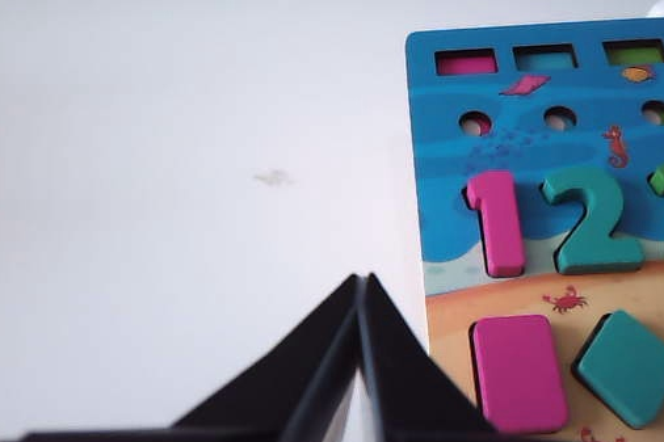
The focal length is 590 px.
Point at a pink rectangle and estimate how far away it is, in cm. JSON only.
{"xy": [518, 373], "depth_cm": 16.7}
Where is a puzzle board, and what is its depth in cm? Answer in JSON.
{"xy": [617, 100], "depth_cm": 22.9}
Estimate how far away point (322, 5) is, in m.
0.41
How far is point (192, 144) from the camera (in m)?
0.31
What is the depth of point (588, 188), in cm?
20.0
